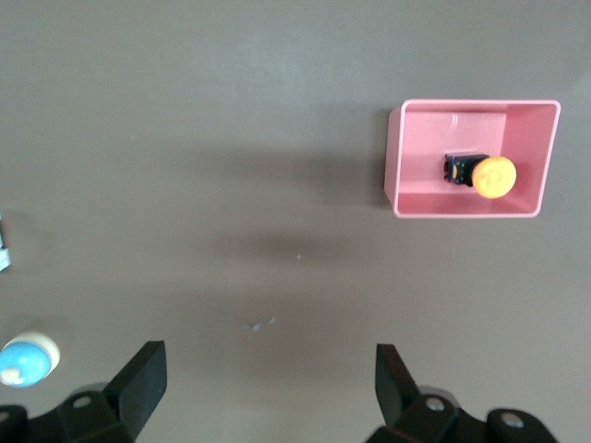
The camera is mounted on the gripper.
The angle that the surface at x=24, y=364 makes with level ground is 24 degrees.
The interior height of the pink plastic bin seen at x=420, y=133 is 6.8 cm.
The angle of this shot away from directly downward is 16 degrees.
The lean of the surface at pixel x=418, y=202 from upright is 7 degrees.
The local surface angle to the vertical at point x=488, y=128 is 88 degrees.
